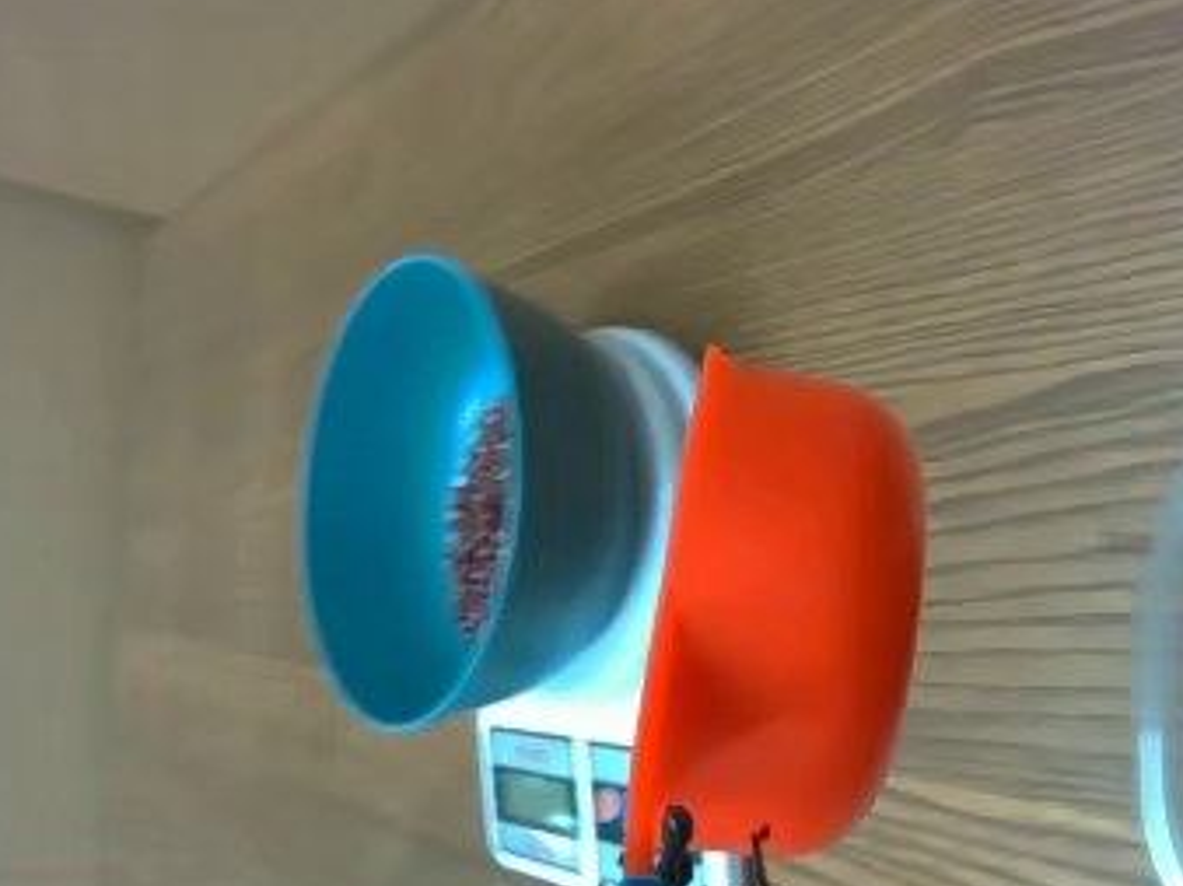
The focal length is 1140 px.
How long is it, the orange scoop? Use cm. Digits only.

5.4

I want to know how far the bowl near <446, 348> is from the orange scoop near <796, 548>. Use cm. Digits only.

35.7

Identify the one closer to the camera: the orange scoop or the bowl near <446, 348>.

orange scoop

